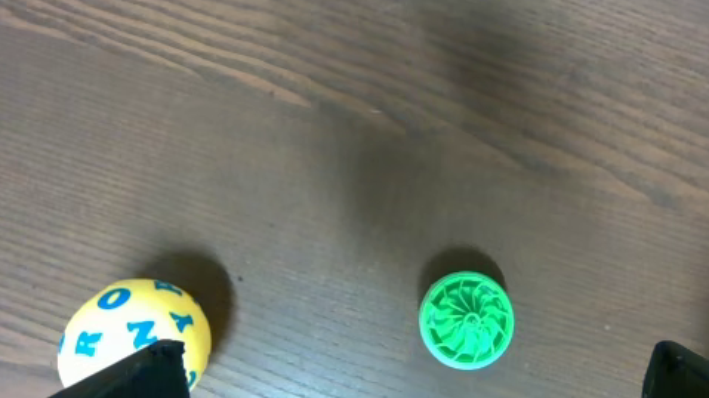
range the yellow ball at (141, 312) to the green disc at (466, 314) - 15.9 cm
width across the green disc at (466, 314) - 5.0 cm
farther from lens, the yellow ball at (141, 312) or the green disc at (466, 314) - the green disc
